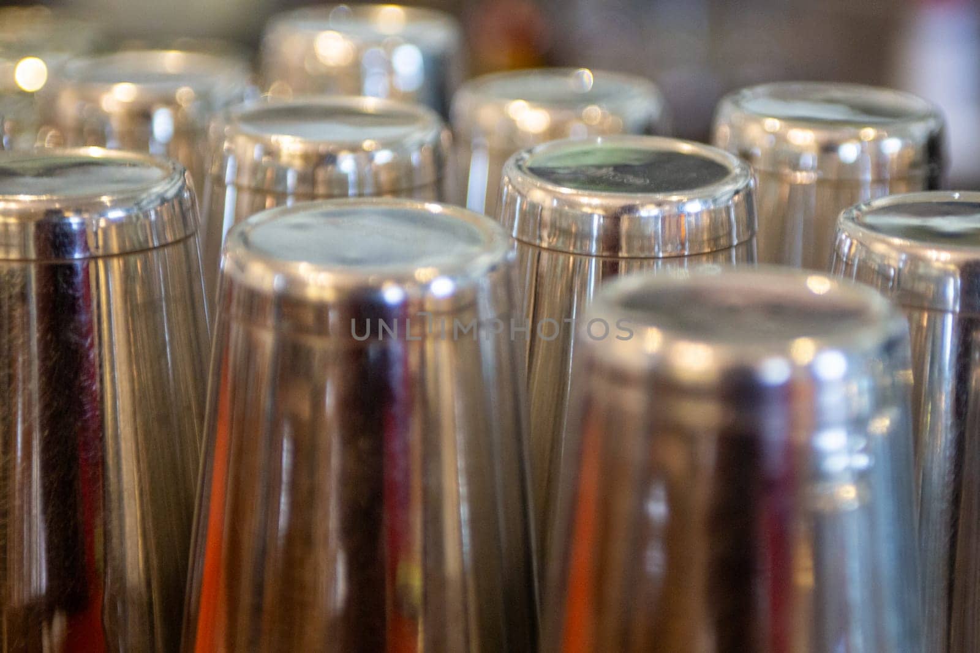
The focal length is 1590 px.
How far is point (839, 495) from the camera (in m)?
0.284
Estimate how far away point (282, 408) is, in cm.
31.5
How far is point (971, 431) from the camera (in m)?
0.344
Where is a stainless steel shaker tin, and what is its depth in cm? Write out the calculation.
Position in the image: (605, 242)
Endpoints: (543, 550), (672, 139)
Size in pixels = sqrt((672 - 543)**2 + (550 - 139)**2) = 431 px
True size ~ 10.3 cm
Depth = focal length * true size / size in pixels = 1590 * 10.3 / 431 = 38.0 cm
